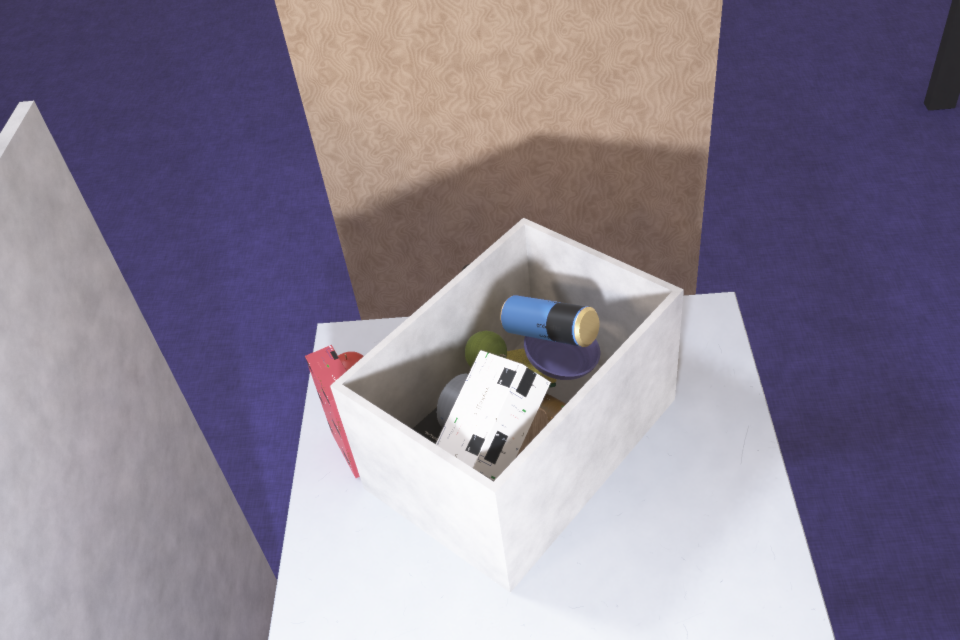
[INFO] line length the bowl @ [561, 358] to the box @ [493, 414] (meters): 0.26
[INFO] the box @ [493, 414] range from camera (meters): 1.07
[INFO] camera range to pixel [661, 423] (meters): 1.32
